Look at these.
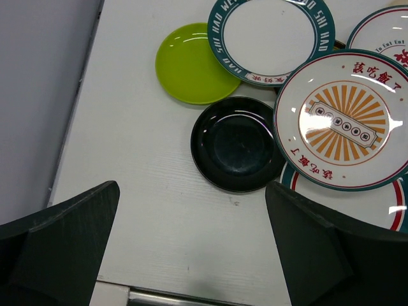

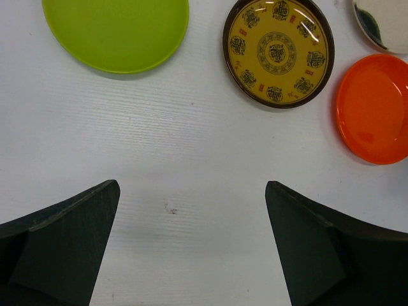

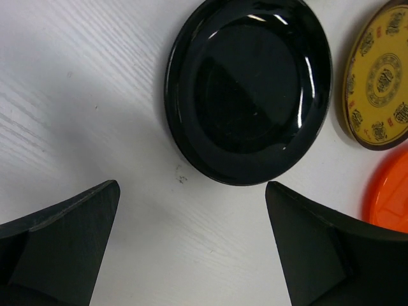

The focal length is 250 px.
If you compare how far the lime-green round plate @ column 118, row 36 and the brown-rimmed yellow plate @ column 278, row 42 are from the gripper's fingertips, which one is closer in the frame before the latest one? The lime-green round plate
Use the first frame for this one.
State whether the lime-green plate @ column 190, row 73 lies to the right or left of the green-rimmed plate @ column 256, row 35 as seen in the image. Left
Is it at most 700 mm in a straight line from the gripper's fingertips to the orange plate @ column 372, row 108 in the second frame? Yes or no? Yes
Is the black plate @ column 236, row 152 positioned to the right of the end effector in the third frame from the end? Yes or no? Yes
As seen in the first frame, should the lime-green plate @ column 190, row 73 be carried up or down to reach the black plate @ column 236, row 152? Down
